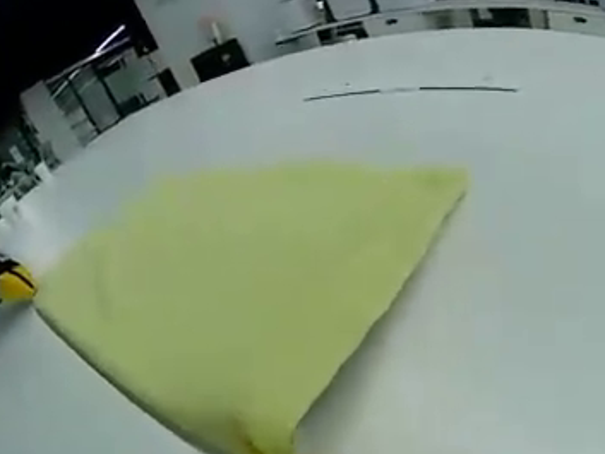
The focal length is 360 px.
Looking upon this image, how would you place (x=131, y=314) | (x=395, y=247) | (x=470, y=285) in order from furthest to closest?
(x=131, y=314), (x=395, y=247), (x=470, y=285)

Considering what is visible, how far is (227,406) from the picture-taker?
12.8 cm

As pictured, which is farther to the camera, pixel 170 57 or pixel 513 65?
pixel 170 57

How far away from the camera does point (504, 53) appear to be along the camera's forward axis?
475 millimetres

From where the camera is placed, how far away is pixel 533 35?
0.583 metres

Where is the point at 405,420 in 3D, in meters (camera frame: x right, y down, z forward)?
(0.038, 0.066, 0.110)

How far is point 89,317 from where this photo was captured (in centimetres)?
22.2

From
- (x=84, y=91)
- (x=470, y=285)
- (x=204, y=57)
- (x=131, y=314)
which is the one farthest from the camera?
(x=84, y=91)

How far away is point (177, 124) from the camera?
28.94 inches

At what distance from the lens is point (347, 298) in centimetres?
15.9

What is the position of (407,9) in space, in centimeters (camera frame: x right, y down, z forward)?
(66.6, -139.5, 191.3)

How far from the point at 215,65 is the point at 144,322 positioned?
2.757 meters

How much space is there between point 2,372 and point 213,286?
0.823ft

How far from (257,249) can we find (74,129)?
618.1 centimetres

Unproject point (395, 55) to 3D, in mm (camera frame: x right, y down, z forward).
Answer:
(172, -322, 601)

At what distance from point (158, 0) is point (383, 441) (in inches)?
138.09

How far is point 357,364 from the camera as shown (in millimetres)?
138

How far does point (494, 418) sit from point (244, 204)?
223 mm

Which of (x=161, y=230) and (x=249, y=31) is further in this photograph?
(x=249, y=31)

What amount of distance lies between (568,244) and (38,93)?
21.289ft

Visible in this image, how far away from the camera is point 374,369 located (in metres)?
0.133

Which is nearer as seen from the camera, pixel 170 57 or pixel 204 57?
pixel 204 57

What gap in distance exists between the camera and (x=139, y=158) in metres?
0.629
